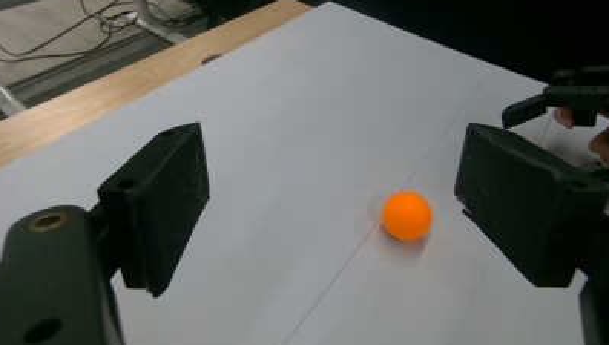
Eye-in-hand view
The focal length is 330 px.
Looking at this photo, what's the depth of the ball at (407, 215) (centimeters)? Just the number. 25.7
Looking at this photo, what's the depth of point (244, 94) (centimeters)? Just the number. 40.3
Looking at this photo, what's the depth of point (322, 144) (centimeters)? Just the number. 35.2
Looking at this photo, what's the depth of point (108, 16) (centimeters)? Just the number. 193.5
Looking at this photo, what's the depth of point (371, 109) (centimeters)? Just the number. 39.8
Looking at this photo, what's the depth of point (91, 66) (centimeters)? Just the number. 160.8
